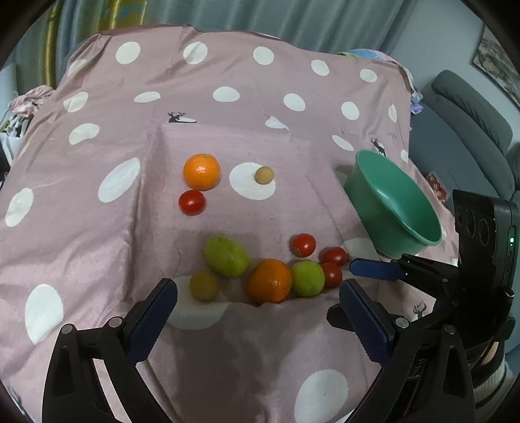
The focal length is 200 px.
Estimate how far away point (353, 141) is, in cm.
51.1
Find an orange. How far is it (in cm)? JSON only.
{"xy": [201, 172], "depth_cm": 22.5}
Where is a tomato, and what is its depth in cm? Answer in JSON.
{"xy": [192, 201], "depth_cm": 21.0}
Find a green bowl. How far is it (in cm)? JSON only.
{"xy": [389, 226], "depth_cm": 22.0}
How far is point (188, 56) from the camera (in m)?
0.371
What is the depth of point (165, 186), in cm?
23.1
